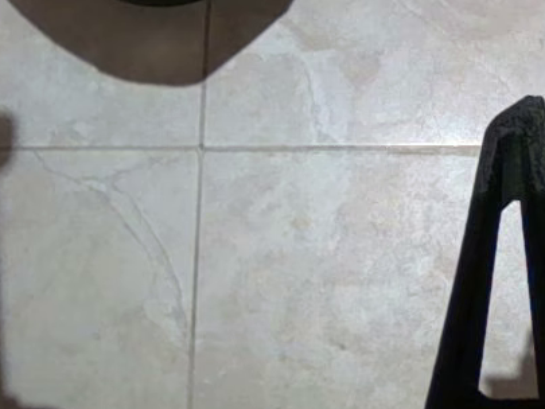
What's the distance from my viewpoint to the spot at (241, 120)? 26.7 inches or so.
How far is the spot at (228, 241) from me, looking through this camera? That's 26.5 inches.
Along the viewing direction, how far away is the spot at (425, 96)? Estimated at 25.4 inches.
